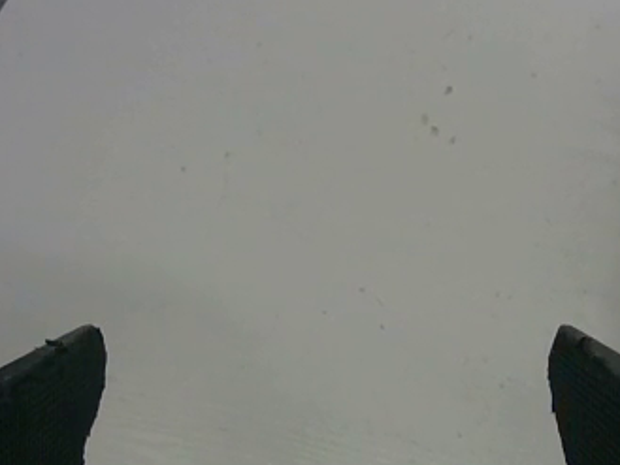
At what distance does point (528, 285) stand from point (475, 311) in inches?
1.63

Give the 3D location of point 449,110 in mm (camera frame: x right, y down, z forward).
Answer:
(99, -86, 515)

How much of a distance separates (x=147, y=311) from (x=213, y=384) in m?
0.058

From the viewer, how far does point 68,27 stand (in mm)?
511

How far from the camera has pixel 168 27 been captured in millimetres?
520

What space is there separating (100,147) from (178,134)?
4.9 cm

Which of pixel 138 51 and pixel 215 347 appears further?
pixel 138 51

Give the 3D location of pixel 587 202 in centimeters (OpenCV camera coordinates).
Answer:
(19.1, -2.1, 49.4)

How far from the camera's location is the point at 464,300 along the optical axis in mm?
452

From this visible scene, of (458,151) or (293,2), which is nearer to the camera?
(458,151)

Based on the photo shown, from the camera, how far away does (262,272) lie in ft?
1.465

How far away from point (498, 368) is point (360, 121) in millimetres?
189

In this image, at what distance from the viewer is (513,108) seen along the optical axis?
52.2 centimetres

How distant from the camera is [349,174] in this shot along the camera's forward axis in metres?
0.483

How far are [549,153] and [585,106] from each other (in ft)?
0.181

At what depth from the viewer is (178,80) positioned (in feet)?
1.646

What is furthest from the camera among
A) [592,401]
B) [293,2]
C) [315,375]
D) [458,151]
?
[293,2]

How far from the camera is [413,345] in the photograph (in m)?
0.436

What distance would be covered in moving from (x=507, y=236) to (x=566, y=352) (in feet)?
1.147

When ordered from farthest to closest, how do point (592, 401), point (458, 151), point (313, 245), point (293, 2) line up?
1. point (293, 2)
2. point (458, 151)
3. point (313, 245)
4. point (592, 401)

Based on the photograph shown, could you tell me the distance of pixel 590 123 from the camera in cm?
52.4

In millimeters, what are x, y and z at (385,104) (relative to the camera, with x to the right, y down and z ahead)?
(53, -89, 511)

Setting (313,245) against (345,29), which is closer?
(313,245)
